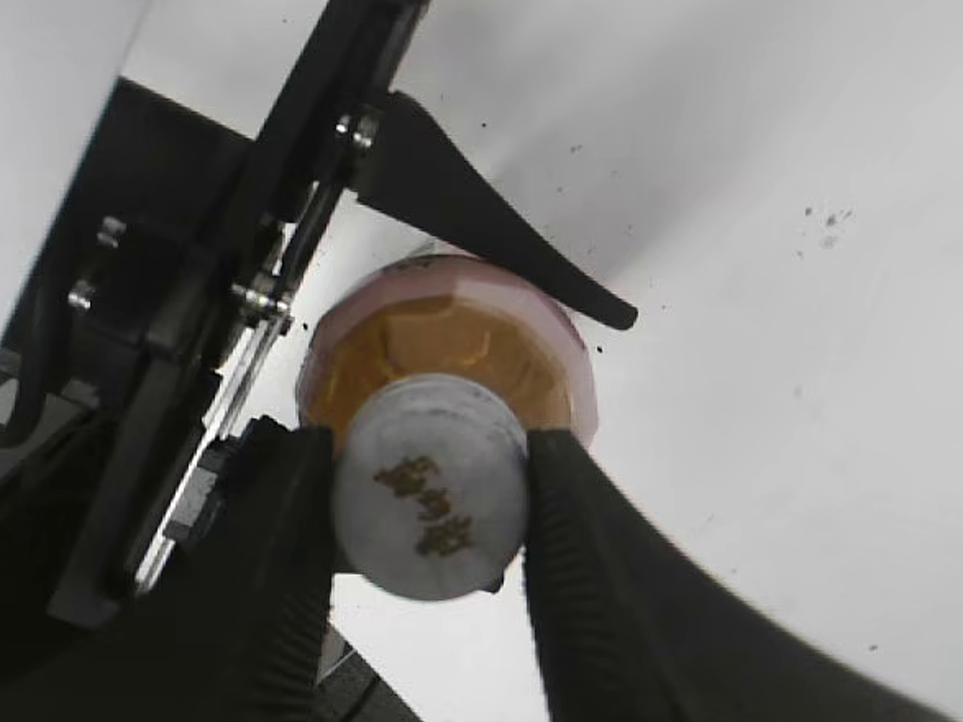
Up-down offset from the TCP line to the bottle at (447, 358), per the wrist camera, in centimetres? Format: JSON Positive means down.
Answer:
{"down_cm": -0.8}
Which side of the fingers is the bottle on, and how far over, in centimetres? Format: JSON Count right as positive.
Answer:
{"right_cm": 0.3}
Measure how far the grey-white cap is from the gripper's fingertips. Use centimetres. Format: JSON
Answer:
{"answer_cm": 1.3}
What is the depth gap between the gripper fingertips and the bottle, along the approach direction only, in centimetres? Format: JSON
Answer:
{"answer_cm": 2.9}
